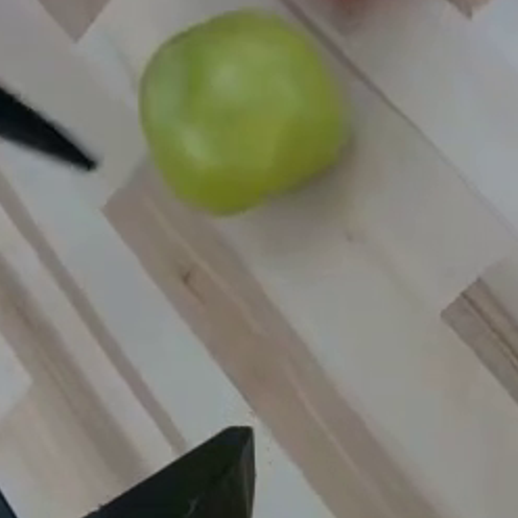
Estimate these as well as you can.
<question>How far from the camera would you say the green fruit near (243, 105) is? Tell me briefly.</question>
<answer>The green fruit near (243, 105) lies at roughly 23.6 centimeters from the camera.</answer>
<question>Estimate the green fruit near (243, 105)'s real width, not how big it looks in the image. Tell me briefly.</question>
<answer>The real width of the green fruit near (243, 105) is roughly 7.2 centimeters.</answer>
